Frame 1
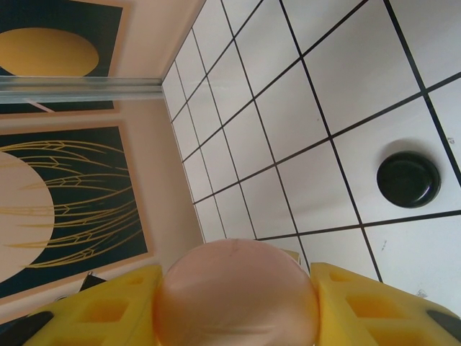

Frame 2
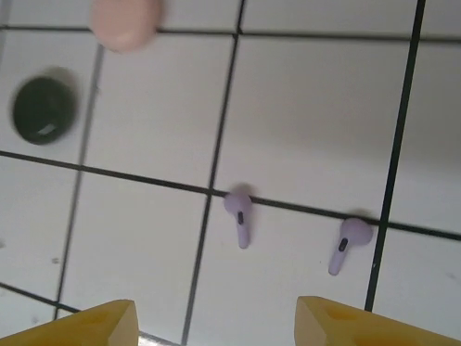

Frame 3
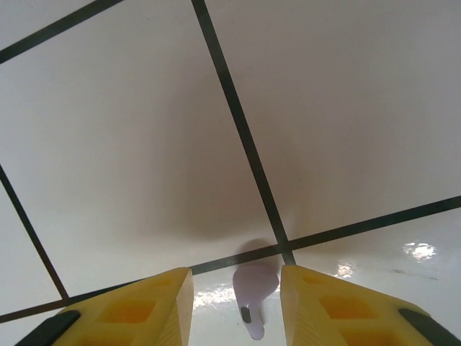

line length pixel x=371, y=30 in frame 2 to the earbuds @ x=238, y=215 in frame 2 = 127mm.
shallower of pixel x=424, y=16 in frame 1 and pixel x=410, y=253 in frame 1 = Pixel x=424, y=16 in frame 1.
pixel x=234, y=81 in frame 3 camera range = 93mm.
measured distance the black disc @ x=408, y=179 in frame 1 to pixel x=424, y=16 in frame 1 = 129mm.
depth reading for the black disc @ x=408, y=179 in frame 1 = 237mm.
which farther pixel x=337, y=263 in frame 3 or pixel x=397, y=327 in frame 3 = Pixel x=337, y=263 in frame 3.
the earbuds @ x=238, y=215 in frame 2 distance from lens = 208mm.
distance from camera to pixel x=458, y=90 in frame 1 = 211mm.
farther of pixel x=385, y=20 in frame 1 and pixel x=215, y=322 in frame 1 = Pixel x=385, y=20 in frame 1.
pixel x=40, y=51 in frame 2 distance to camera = 274mm.
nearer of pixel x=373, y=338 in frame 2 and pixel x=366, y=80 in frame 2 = Pixel x=373, y=338 in frame 2.
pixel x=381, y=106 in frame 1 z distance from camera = 261mm.
